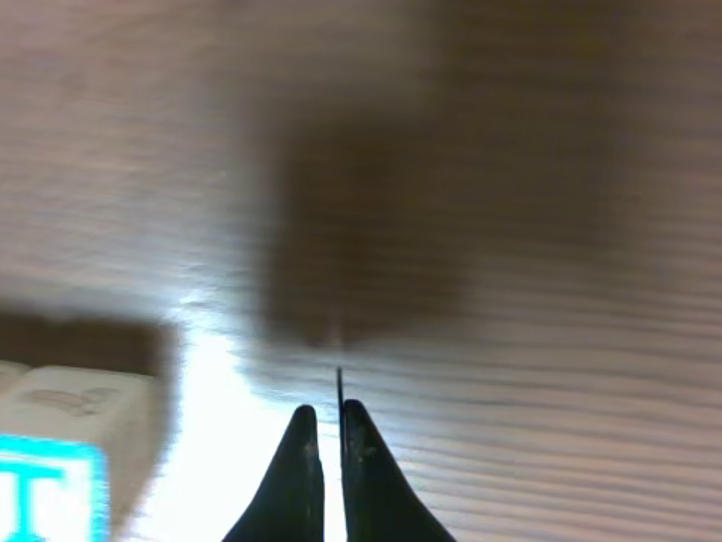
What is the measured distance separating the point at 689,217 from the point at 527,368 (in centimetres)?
4.8

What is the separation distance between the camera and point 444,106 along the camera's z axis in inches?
4.13

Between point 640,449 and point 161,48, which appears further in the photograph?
point 640,449

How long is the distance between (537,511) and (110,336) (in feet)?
0.373

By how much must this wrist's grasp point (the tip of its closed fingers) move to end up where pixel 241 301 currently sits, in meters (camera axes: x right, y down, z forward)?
(-0.019, -0.027, 0.017)

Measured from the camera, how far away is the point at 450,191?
4.28 inches

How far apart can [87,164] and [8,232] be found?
2.5 centimetres

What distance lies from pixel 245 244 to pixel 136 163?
3.0cm

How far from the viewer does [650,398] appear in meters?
0.121

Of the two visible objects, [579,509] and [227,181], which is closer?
[227,181]

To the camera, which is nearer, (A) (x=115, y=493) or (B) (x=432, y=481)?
(A) (x=115, y=493)

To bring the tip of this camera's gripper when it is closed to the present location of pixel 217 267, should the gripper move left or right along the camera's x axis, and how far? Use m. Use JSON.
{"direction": "left", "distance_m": 0.024}

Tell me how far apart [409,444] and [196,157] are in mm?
84

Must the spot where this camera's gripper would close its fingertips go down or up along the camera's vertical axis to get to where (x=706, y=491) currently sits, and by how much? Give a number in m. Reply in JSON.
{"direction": "down", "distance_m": 0.020}

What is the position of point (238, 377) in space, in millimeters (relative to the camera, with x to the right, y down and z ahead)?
(-30, 25, 115)

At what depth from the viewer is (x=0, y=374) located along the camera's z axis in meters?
0.106

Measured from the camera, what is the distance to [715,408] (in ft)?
0.402

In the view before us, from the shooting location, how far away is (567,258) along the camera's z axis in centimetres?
11.3

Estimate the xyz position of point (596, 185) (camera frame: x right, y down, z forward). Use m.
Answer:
(0.051, -0.018, 0.110)

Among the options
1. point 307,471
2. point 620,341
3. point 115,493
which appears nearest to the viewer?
point 307,471

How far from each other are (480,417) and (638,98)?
0.257 feet

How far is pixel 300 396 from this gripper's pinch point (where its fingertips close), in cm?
2.3

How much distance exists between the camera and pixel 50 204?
0.341 feet

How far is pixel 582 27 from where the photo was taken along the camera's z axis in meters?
0.103

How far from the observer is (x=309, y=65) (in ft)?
0.333

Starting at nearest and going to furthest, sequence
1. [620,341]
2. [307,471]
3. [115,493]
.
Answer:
[307,471], [115,493], [620,341]

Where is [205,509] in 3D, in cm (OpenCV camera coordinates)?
(-4.0, 6.1, 12.1)
